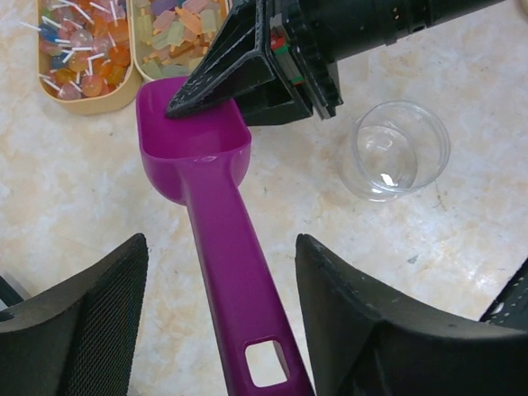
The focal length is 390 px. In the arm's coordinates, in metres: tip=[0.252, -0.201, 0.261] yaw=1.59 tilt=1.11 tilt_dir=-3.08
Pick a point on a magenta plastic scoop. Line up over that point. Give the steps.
Magenta plastic scoop: pixel (182, 176)
Going straight down, the gripper lands at: (221, 244)
Error right in the picture ≈ -0.018 m
Error up in the picture ≈ 0.031 m
Picture right, in the arm's axes = (cos(yaw), sin(yaw)) = (cos(1.59), sin(1.59)) = (-0.019, 1.000)
Picture up, in the arm's axes = (-sin(yaw), cos(yaw)) = (-1.000, -0.019)
Move = error right × picture right + error up × picture up = -0.018 × (-0.019, 1.000) + 0.031 × (-1.000, -0.019) = (-0.031, -0.019) m
Target = tip + move = (0.252, -0.201) + (-0.031, -0.019) = (0.221, -0.220) m
Length of the move = √((-0.031)² + (-0.019)²) = 0.036 m
Lined up before the move (within 0.02 m)? 0.036 ≥ 0.02, so no
